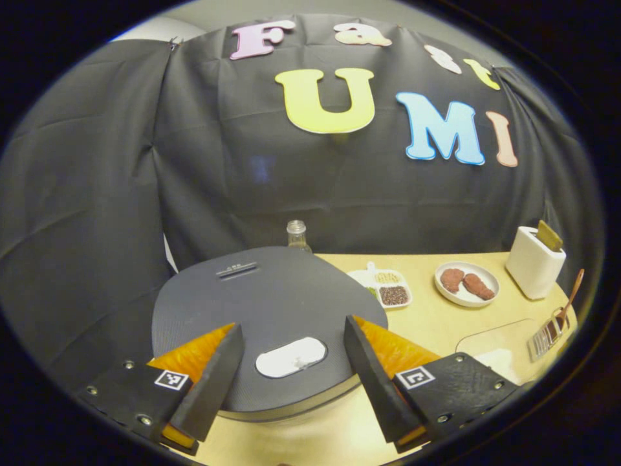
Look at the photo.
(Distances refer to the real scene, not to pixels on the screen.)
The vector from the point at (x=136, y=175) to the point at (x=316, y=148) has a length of 658 mm.
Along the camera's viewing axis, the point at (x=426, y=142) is 610 mm out.
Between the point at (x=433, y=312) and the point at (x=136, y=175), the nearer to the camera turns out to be the point at (x=433, y=312).
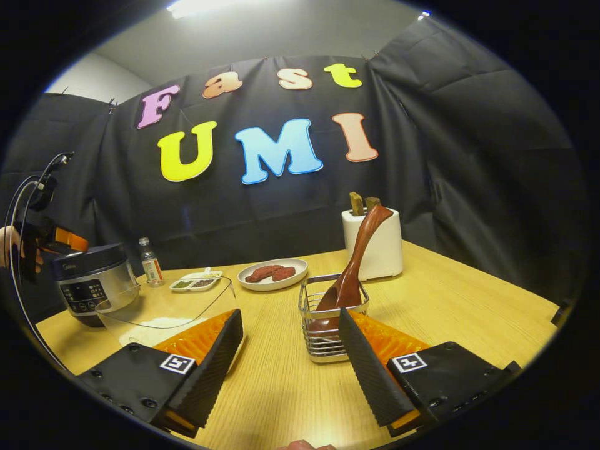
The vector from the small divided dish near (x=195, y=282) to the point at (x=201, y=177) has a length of 491 mm.
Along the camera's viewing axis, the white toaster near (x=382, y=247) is 379 mm out.
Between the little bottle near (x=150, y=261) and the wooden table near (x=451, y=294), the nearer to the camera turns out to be the wooden table.
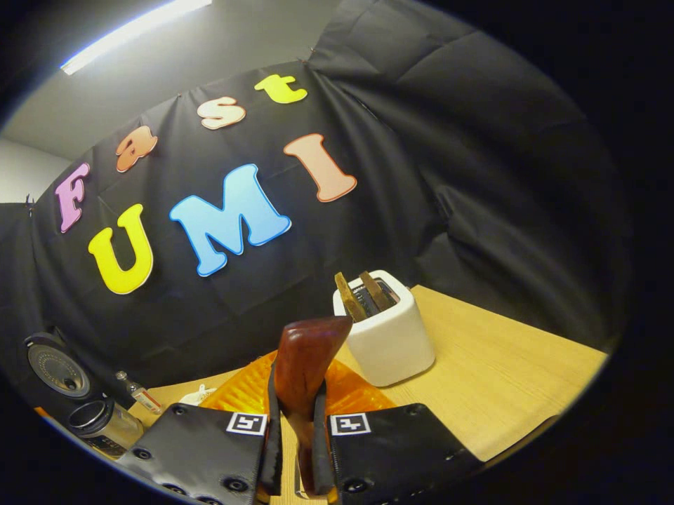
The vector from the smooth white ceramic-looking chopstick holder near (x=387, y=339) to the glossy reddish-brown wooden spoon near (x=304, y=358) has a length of 233 mm.
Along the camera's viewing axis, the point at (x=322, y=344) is 76 mm out.
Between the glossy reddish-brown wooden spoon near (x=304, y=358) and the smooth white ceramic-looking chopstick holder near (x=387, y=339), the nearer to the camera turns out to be the glossy reddish-brown wooden spoon.
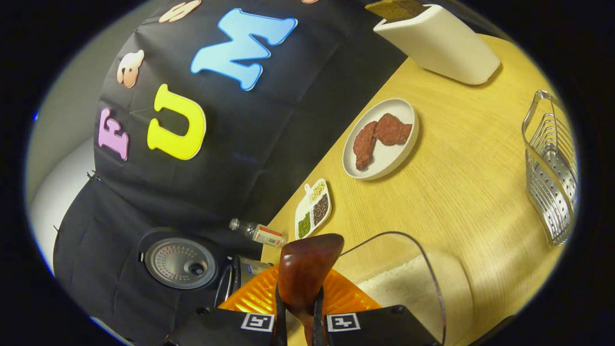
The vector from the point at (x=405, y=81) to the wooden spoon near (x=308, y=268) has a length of 526 mm.
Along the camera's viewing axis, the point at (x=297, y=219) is 539 mm out.
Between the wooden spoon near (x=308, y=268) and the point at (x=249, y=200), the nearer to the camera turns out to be the wooden spoon near (x=308, y=268).
